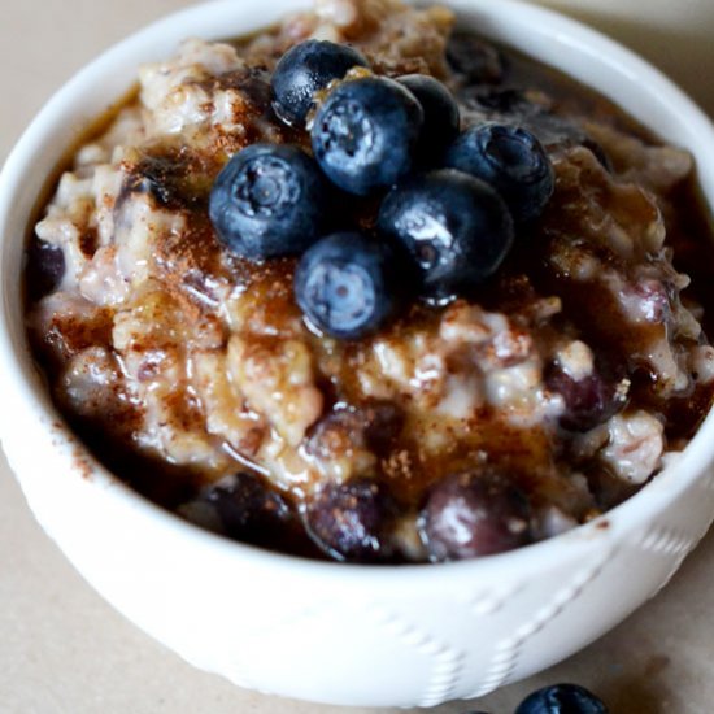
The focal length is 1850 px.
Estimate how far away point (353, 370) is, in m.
0.221
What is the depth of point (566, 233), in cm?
23.7
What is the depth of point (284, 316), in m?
0.222
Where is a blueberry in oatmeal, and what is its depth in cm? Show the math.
Location: (448, 229)
Endpoints: (395, 188), (497, 266)
Span in pixels = √((497 - 395)² + (266 - 188)²) = 128 px
Actual span ≈ 1.5 cm
Depth = focal length · actual span / span in pixels = 1850 · 1.5 / 128 = 21.7 cm
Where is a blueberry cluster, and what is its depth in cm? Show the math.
Location: (388, 165)
Endpoints: (217, 181), (547, 201)
Span in pixels = √((547 - 217)² + (201 - 181)²) = 331 px
Actual span ≈ 3.9 cm
Depth = focal length · actual span / span in pixels = 1850 · 3.9 / 331 = 21.8 cm
